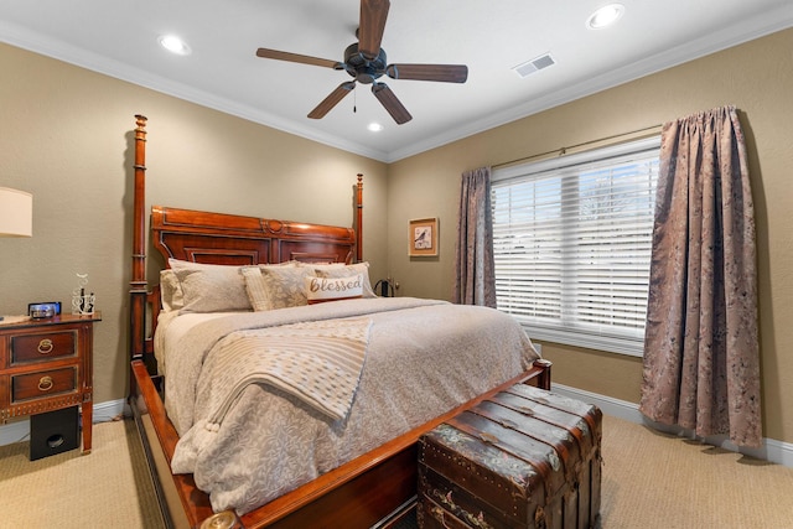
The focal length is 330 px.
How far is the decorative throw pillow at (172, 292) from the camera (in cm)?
256.2
